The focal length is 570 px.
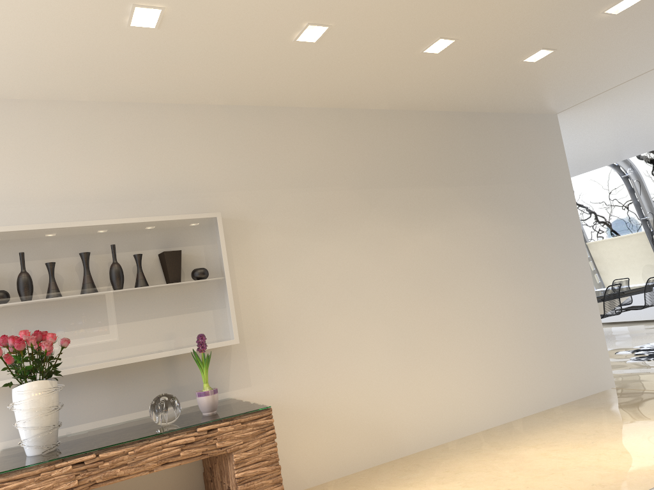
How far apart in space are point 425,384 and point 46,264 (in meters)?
3.01

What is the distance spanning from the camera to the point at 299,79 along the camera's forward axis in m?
4.07

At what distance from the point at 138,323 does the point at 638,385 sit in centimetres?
487

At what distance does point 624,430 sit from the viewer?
13.9ft

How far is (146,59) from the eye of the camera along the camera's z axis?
11.2ft

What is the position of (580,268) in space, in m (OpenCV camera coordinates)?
(2.60, 0.24, 5.82)

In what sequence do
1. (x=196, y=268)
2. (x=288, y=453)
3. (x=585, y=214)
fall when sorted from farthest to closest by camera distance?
(x=585, y=214) > (x=288, y=453) > (x=196, y=268)

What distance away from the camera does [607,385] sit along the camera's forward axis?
18.7 ft

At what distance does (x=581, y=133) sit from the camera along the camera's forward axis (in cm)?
714

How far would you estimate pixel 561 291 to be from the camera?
221 inches

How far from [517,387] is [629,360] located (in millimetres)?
2767

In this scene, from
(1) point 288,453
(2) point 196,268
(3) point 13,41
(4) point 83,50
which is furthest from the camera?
(1) point 288,453

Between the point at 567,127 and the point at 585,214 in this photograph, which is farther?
the point at 585,214

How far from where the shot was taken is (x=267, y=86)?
410 cm

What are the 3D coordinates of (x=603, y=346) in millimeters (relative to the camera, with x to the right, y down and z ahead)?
(2815, 1032, 5772)

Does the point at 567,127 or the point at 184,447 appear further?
the point at 567,127

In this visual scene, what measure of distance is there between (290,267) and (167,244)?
98 centimetres

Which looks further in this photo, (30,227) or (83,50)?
(30,227)

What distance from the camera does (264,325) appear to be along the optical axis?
4152 millimetres

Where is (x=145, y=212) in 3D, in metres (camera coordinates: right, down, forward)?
(-1.25, -0.23, 3.90)

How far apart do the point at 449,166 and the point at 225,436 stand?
3.25 meters

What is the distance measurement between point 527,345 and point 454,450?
139 centimetres

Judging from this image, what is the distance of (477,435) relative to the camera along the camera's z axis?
477 cm
